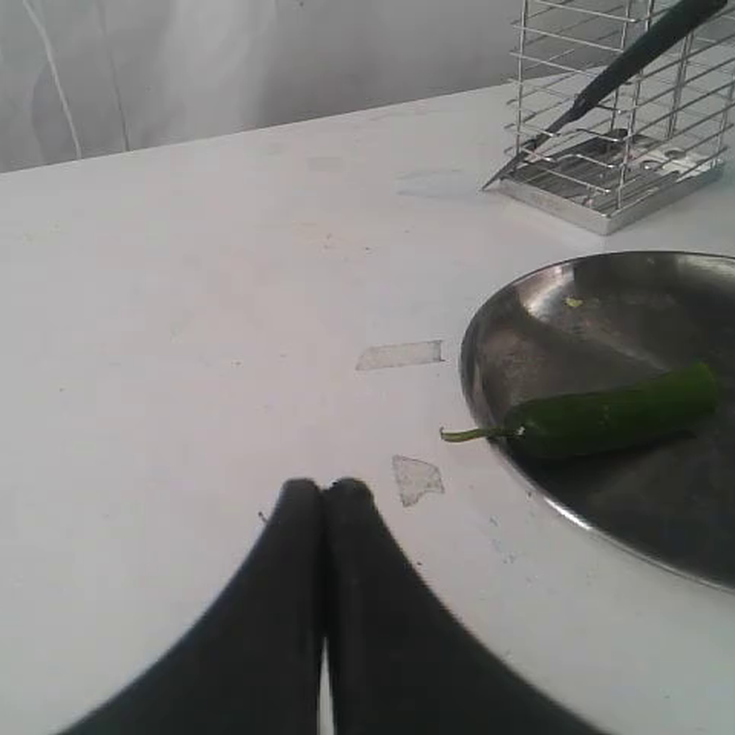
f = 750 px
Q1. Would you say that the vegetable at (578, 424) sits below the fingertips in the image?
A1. no

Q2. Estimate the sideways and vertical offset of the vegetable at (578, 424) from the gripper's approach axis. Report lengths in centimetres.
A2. right 11.5 cm, down 8.4 cm

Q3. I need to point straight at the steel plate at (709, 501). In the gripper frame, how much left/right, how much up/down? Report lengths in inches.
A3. right 6.5 in, down 4.3 in

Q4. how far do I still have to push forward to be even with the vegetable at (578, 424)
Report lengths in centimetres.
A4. 19.9 cm

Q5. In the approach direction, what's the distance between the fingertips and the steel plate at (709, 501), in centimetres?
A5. 17.8 cm

